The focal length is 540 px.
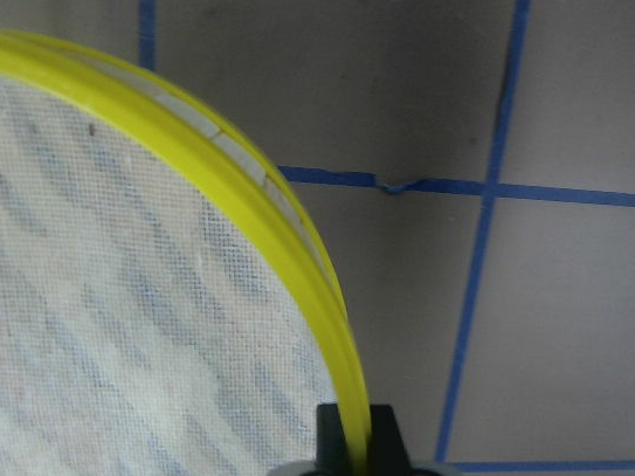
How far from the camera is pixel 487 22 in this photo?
0.353 m

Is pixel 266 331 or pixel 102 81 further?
pixel 266 331

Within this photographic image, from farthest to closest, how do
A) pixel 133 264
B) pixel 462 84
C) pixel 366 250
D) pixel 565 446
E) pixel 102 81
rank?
pixel 565 446 → pixel 366 250 → pixel 462 84 → pixel 133 264 → pixel 102 81

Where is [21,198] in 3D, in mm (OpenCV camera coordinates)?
(-85, -11, 155)

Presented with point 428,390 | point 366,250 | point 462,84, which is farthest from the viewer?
point 428,390

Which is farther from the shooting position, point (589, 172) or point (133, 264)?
point (589, 172)

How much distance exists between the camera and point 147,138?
0.107 m

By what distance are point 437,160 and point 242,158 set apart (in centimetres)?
27.9

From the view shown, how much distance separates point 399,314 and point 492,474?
0.182 m

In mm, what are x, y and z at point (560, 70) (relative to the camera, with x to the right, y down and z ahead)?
(167, -115, 369)

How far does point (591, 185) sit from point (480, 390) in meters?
0.182

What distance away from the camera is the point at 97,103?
0.105 m

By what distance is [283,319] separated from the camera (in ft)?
0.531

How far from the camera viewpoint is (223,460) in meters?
0.186

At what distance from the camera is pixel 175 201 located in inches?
6.22

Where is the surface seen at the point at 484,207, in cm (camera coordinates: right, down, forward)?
(12.1, -2.2, 39.2)

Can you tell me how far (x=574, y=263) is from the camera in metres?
0.415

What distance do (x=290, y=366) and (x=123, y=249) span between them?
6.2 cm

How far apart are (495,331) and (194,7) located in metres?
0.318

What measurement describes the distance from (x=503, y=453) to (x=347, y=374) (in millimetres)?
394

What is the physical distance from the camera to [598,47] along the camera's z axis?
1.205 feet

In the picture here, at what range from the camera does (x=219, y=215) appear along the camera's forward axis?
0.510 feet

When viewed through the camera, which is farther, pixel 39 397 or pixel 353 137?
pixel 353 137
